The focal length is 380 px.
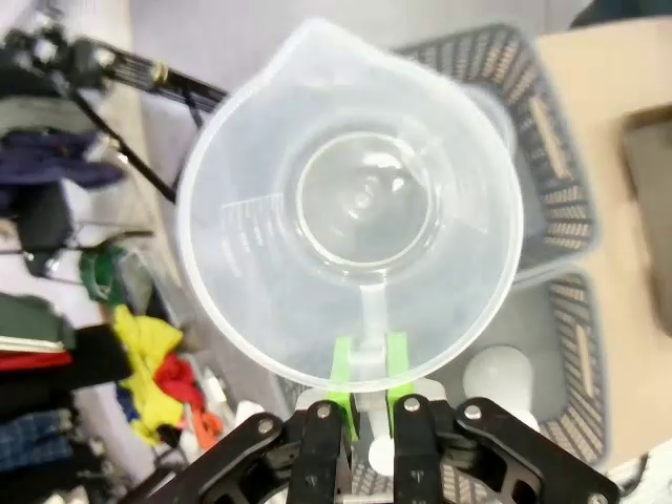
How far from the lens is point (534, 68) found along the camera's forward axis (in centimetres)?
27.5

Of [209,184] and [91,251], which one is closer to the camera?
[209,184]

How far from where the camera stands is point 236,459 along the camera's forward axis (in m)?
0.089

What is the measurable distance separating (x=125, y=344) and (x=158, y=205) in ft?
2.041

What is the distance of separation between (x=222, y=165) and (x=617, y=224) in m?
0.452

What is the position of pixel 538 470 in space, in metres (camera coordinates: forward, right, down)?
(0.073, 0.048, 0.051)

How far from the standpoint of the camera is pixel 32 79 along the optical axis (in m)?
1.022

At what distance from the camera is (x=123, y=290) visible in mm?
1402

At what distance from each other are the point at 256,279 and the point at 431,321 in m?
0.066

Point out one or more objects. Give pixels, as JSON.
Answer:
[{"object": "clear plastic measuring beaker", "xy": [352, 200]}]

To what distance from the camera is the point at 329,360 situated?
0.408ft

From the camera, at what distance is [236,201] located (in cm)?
13.2

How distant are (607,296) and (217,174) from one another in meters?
0.457

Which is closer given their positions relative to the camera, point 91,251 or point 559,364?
point 559,364

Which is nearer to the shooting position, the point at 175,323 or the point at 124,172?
the point at 175,323

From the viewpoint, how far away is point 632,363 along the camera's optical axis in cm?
37.5

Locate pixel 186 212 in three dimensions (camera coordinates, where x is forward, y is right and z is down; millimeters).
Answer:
(104, -44, -13)

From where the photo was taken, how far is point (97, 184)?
1380mm
